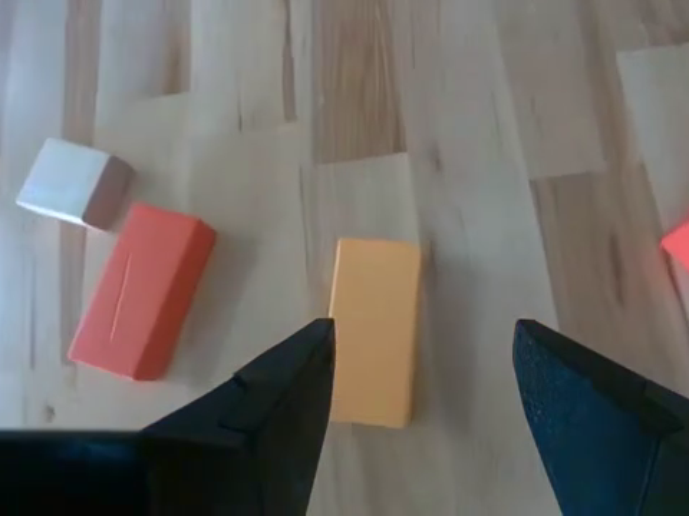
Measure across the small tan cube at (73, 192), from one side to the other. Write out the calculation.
True size ≈ 3.1 cm
Opposite edges: (65, 222), (87, 146)
Size in the image = sqrt((87 - 65)^2 + (222 - 146)^2) = 79 px
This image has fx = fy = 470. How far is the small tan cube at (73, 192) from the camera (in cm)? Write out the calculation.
Depth = focal length * true size / size in the image = 470 * 3.1 / 79 = 18.4 cm
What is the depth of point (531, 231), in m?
0.172
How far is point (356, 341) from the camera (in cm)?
15.4
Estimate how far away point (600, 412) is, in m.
0.073
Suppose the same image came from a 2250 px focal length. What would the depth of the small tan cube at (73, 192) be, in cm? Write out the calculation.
Depth = focal length * true size / size in the image = 2250 * 3.1 / 79 = 88.3 cm
